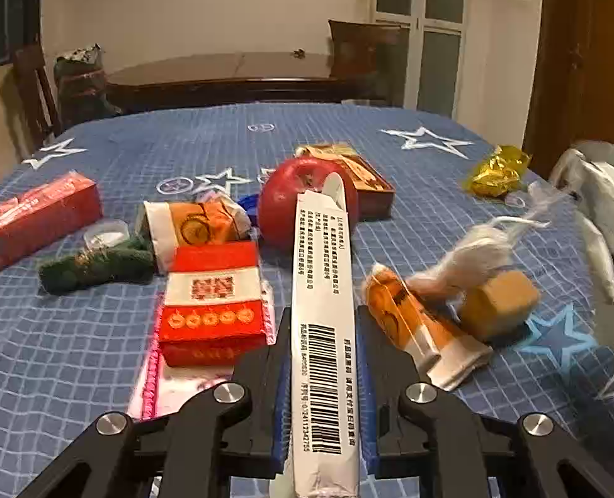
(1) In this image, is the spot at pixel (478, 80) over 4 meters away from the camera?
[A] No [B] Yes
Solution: [A] No
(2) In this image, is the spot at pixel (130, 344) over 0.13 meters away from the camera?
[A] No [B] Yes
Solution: [B] Yes
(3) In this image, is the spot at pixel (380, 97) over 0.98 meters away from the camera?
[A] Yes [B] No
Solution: [A] Yes
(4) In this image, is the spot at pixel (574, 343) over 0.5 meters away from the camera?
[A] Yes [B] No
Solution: [B] No
